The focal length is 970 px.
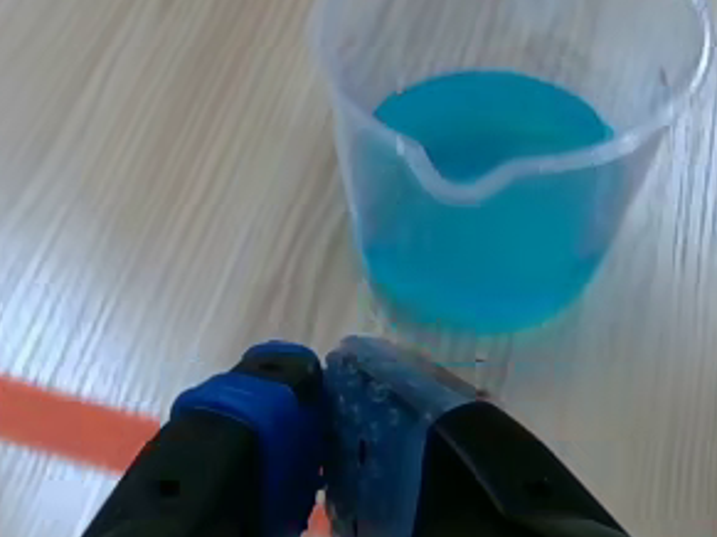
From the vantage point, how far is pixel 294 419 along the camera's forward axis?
10.6 cm

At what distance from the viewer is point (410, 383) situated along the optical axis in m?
0.105

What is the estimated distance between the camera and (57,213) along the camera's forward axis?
32.1 centimetres

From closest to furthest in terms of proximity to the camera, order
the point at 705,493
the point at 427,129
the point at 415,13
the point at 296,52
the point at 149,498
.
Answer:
the point at 149,498
the point at 705,493
the point at 415,13
the point at 427,129
the point at 296,52

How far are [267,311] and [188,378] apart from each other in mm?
32

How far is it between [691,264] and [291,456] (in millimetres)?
226

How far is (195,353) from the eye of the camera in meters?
0.288

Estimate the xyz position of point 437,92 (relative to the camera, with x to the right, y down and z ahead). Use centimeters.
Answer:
(2.3, -5.3, 30.5)

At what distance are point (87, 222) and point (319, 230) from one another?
78mm

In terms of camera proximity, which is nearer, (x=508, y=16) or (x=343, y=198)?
(x=508, y=16)

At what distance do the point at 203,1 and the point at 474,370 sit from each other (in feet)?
0.624

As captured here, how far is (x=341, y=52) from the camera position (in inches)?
10.50

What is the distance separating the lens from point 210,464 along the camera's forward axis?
0.292ft

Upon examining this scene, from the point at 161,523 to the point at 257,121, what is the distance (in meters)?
0.275

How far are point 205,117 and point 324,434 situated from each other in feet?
0.806

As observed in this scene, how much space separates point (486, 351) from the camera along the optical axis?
288mm

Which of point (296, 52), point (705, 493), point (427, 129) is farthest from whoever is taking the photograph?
point (296, 52)

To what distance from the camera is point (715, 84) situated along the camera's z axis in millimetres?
349

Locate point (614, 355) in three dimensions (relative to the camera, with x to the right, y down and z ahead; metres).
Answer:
(0.072, 0.026, 0.286)

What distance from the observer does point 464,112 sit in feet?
1.017

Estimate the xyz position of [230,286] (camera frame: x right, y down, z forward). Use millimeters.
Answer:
(-41, 6, 302)

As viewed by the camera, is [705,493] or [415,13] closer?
[705,493]
